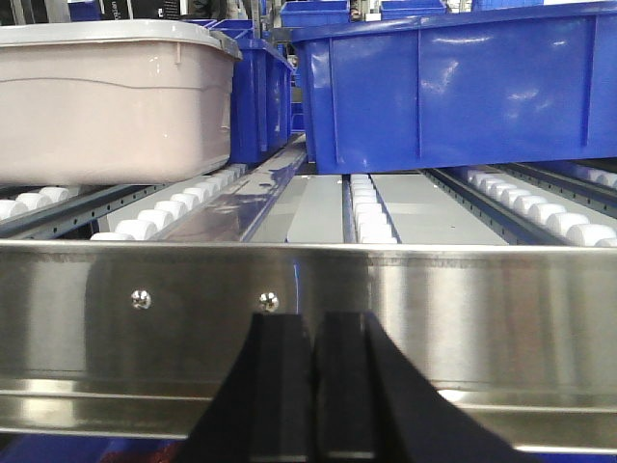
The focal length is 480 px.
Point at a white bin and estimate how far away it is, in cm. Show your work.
Location: (110, 101)
Opposite edges: (120, 21), (120, 182)
Apparent span = 182 − 21 = 161 px
Physical span ≈ 14.9 cm
Distance from the camera = focal length × physical span / apparent span = 480 × 14.9 / 161 = 44.4 cm
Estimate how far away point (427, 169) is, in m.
0.652
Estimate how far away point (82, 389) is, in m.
0.227
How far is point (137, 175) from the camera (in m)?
0.471
